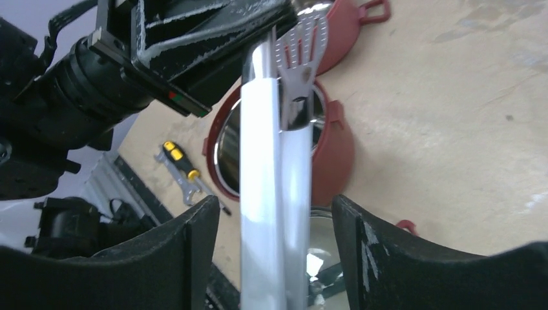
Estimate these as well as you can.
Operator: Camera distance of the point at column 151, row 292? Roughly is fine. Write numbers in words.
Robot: Seven centimetres
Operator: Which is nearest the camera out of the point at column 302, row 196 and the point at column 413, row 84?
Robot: The point at column 302, row 196
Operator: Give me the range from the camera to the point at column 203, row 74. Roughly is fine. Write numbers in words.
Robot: Sixteen centimetres
